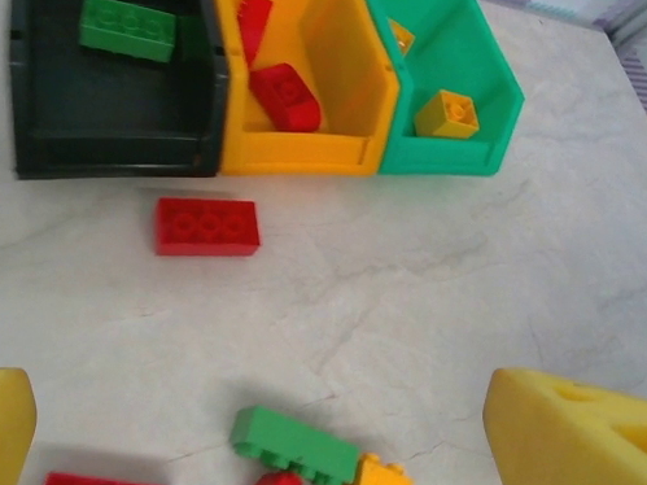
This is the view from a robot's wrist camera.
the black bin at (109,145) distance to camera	29.4 cm.
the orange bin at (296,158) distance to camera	34.3 cm.
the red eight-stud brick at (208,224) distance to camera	31.5 cm.
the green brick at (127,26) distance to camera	36.6 cm.
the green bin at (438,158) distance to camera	39.1 cm.
